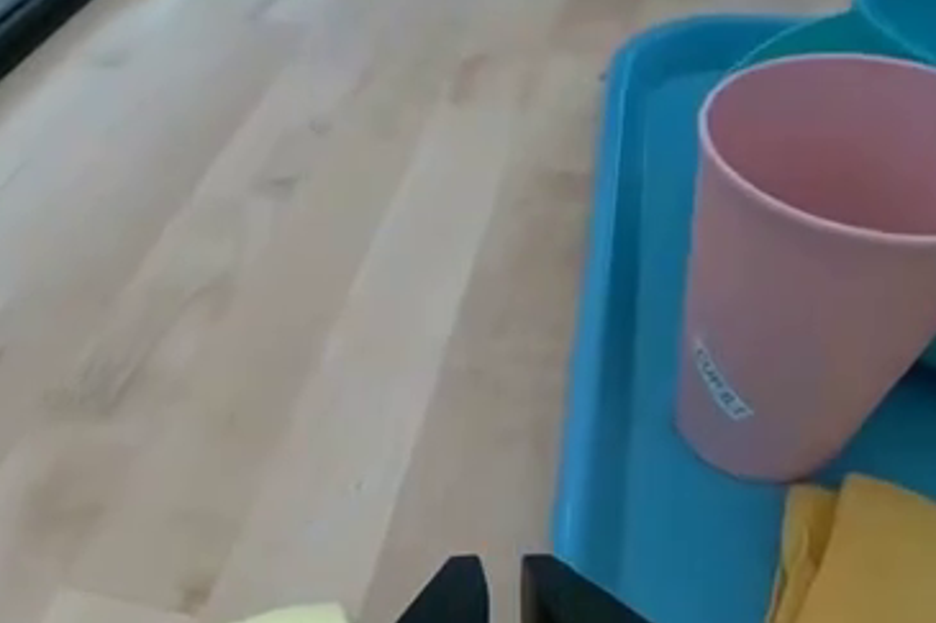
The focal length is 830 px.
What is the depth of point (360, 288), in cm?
34.0
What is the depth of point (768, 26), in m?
0.411
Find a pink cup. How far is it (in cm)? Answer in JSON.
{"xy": [850, 260], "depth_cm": 19.3}
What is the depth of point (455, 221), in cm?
36.6
